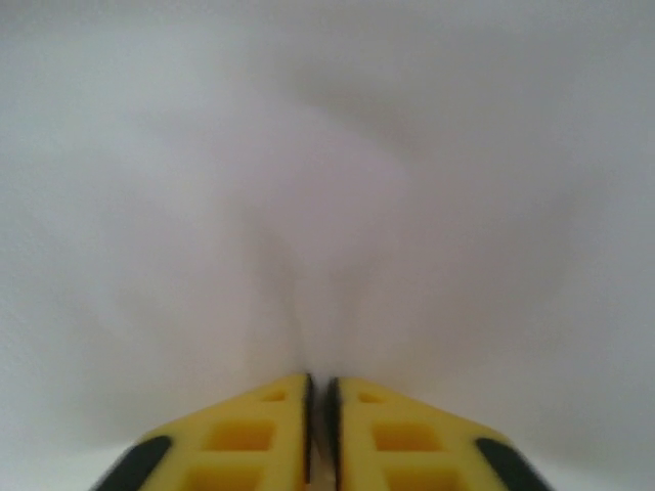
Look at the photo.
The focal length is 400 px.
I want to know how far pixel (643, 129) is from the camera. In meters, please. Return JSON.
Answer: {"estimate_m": 0.082}
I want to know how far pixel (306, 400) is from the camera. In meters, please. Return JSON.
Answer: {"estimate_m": 0.078}
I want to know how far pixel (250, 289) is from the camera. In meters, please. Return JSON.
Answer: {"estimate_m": 0.091}
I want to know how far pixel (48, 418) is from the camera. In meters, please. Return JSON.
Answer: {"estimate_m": 0.096}
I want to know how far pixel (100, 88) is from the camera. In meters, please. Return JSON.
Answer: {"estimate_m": 0.091}
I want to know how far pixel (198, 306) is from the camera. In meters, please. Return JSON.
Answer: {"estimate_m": 0.092}
